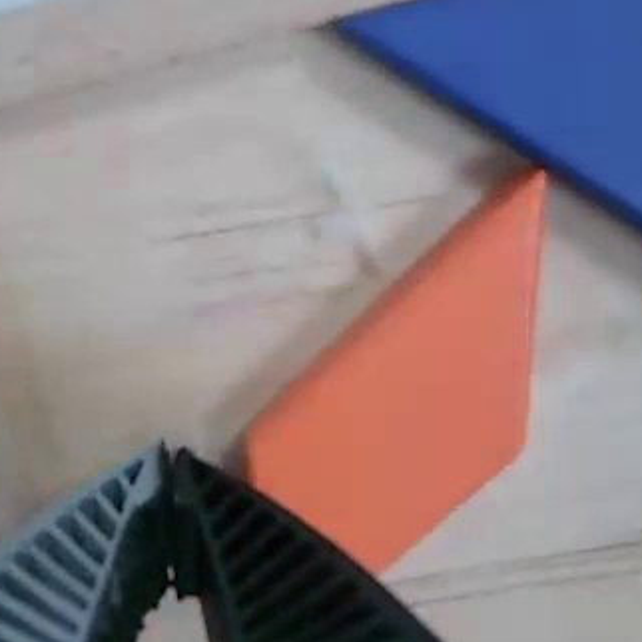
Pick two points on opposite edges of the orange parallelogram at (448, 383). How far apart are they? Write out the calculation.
True span ≈ 2.9 cm
Endpoints: (374, 304), (517, 457)
Span in pixels = √((517 − 374)² + (457 − 304)²) = 209 px
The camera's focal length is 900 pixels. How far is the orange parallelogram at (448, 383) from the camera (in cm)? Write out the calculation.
Depth = focal length × true span ÷ span in pixels = 900 × 2.9 ÷ 209 = 12.5 cm
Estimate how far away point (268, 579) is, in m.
0.10
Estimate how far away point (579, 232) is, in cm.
11.1
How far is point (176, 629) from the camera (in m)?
0.13
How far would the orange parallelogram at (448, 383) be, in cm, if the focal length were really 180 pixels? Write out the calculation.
Depth = focal length × true span ÷ span in pixels = 180 × 2.9 ÷ 209 = 2.5 cm
